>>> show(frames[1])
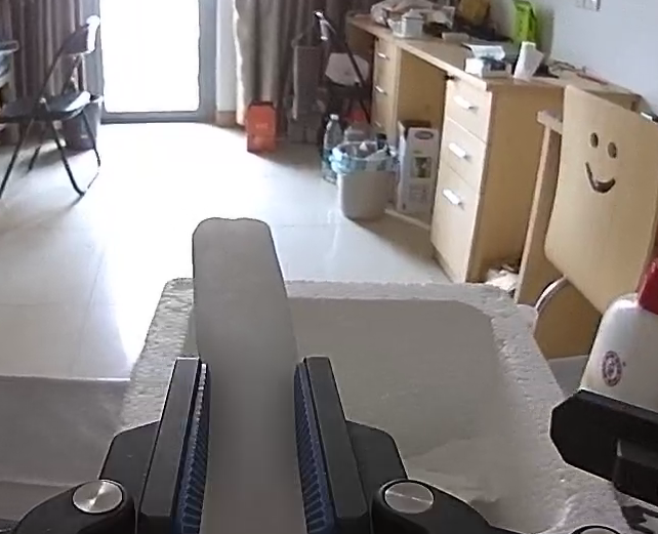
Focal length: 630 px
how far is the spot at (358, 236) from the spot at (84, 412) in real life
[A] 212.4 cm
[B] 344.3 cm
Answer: [A]
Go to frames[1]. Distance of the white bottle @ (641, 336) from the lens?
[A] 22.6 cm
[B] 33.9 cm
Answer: [B]
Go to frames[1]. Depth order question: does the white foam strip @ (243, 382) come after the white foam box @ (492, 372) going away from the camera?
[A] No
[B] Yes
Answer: [A]
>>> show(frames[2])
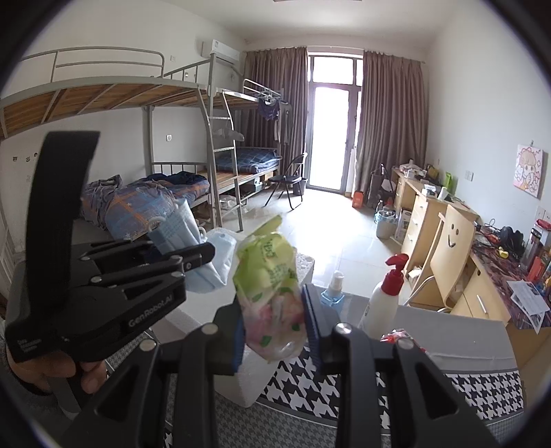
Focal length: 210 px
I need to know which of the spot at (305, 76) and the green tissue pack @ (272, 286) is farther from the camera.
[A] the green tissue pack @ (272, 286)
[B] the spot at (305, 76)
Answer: [B]
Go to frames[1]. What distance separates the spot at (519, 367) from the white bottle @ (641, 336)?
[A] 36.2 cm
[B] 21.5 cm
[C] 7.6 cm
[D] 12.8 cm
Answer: [D]
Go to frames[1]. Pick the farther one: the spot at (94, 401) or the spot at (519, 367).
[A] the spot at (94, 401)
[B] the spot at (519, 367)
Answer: [A]
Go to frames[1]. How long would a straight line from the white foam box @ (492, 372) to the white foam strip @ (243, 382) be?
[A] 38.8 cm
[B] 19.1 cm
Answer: [B]
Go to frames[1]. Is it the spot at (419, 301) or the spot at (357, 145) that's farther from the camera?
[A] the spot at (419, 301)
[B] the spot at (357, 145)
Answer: [B]
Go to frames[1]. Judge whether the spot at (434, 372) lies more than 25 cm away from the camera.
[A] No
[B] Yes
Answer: [B]
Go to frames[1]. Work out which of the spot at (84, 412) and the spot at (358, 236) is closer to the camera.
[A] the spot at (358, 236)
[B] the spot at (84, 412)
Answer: [B]
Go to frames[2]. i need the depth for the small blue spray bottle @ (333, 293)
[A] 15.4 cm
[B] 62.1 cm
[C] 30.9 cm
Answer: [C]
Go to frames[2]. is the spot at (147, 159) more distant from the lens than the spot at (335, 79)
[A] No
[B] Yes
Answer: [A]
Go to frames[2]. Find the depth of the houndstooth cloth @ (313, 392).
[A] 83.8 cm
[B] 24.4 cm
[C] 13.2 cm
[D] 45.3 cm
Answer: [B]
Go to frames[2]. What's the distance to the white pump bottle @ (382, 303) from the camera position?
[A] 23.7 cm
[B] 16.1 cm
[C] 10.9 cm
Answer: [A]
